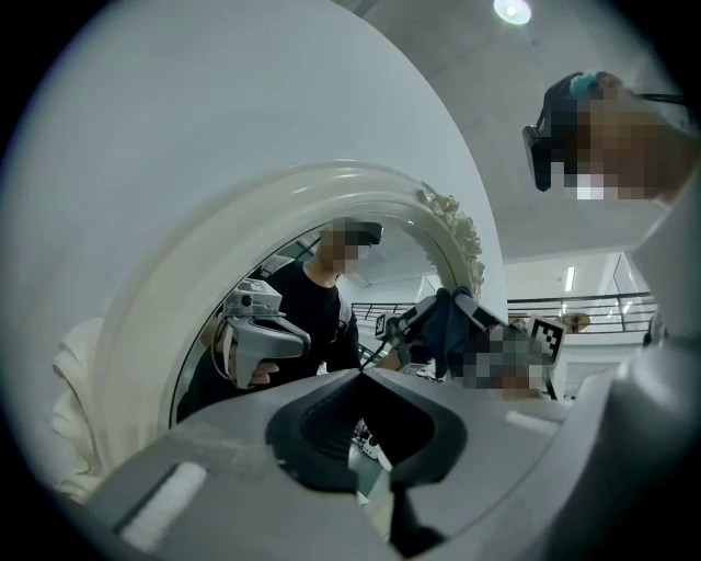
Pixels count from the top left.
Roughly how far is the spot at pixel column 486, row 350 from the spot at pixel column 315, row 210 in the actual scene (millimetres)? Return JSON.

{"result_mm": 300}

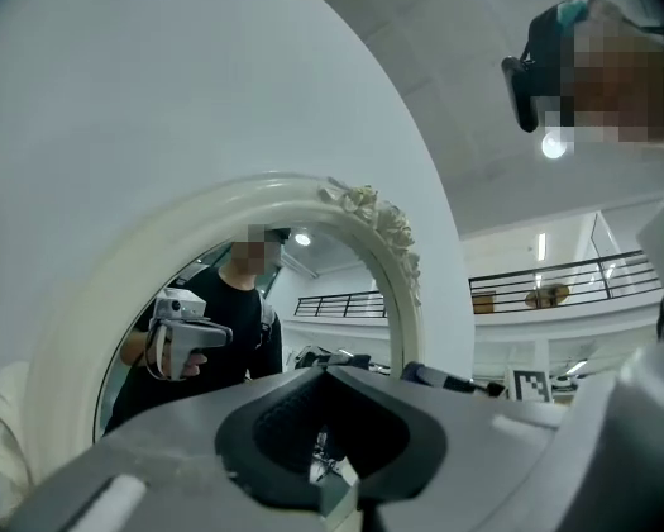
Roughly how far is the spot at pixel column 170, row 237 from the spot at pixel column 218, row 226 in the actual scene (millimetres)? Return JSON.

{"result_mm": 38}

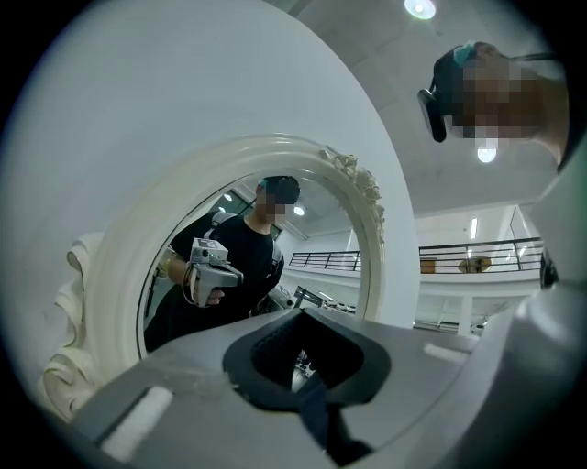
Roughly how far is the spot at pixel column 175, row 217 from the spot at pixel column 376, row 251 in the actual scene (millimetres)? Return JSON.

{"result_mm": 432}

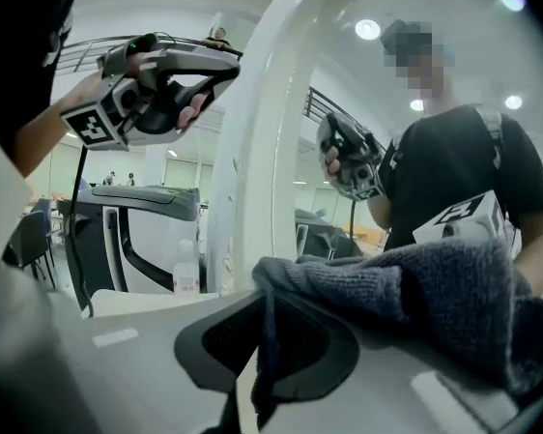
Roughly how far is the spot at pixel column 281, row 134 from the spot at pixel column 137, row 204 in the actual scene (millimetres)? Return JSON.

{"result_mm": 637}

